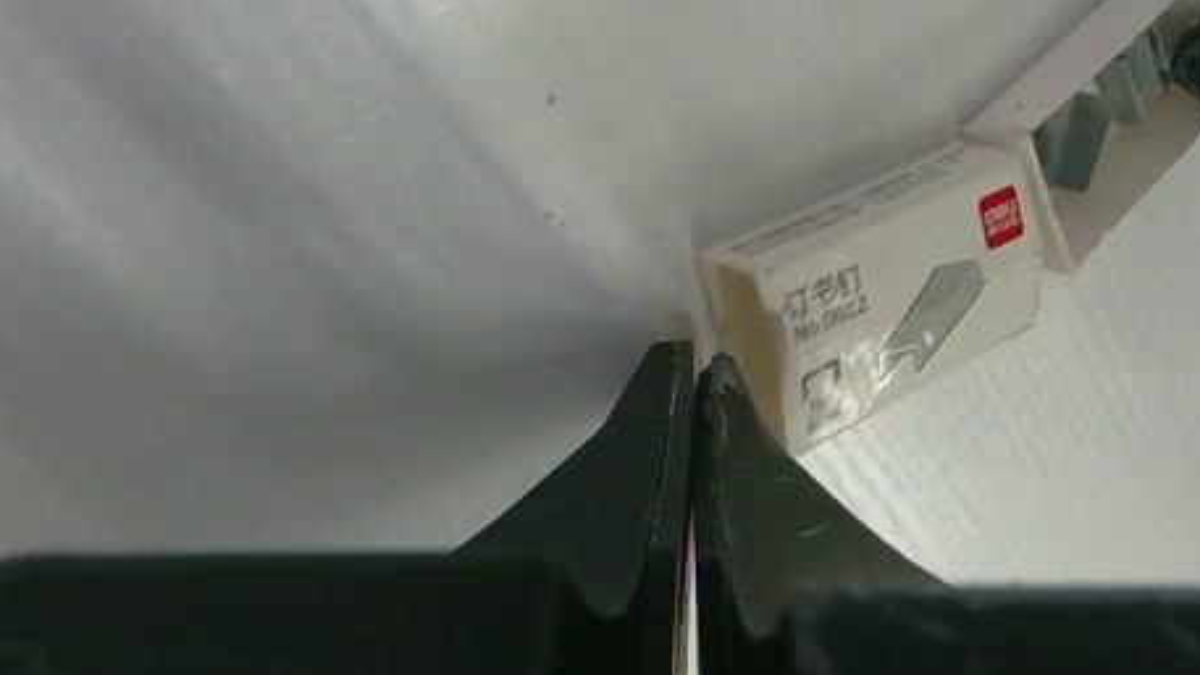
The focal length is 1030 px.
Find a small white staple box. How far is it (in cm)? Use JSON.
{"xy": [865, 292], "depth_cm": 14.4}
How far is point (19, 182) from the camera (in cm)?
10.1
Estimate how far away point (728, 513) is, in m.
0.09
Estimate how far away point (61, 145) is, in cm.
10.2
